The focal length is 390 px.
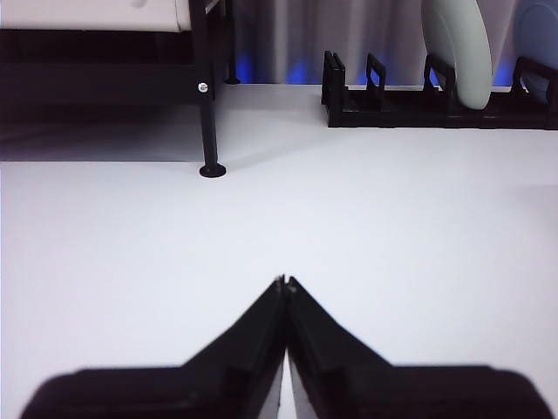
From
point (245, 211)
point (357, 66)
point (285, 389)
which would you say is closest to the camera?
point (285, 389)

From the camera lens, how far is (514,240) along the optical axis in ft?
1.12

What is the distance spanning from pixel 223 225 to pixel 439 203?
8.29 inches

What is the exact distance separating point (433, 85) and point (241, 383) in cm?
68.3

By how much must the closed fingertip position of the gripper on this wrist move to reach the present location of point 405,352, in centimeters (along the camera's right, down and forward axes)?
(7.4, 6.1, 11.2)

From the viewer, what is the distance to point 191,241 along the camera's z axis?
0.33 meters

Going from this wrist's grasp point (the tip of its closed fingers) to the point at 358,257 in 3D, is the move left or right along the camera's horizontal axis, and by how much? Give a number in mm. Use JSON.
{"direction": "right", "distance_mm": 59}

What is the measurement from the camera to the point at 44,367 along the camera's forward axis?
23.2 cm

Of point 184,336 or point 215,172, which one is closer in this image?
point 184,336

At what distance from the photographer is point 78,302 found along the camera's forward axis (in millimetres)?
274

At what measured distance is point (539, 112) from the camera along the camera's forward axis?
56.3 centimetres

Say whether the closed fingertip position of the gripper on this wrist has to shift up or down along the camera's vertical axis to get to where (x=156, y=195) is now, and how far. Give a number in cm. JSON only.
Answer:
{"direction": "up", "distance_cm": 4.2}

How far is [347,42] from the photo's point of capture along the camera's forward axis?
2.324ft

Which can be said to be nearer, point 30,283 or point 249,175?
point 30,283

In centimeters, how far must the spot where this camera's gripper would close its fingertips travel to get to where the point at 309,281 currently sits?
16.6

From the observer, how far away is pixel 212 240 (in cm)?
33.5

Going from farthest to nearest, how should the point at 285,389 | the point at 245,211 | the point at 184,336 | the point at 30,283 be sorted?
the point at 245,211 > the point at 30,283 > the point at 184,336 > the point at 285,389

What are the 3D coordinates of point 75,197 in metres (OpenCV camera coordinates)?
(-0.204, -0.012, 0.388)

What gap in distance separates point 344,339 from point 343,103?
490 millimetres

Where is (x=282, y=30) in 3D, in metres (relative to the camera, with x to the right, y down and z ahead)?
(-0.006, -0.311, 0.691)

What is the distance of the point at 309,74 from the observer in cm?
75.1

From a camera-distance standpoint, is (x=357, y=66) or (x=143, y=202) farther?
(x=357, y=66)

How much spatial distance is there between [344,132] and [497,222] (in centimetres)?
23.8

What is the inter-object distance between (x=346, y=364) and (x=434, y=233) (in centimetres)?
29.5

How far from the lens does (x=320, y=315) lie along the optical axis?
100 mm

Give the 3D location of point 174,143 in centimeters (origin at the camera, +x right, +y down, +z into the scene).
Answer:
(-13.9, -8.3, 49.7)

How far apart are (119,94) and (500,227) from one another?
365 mm
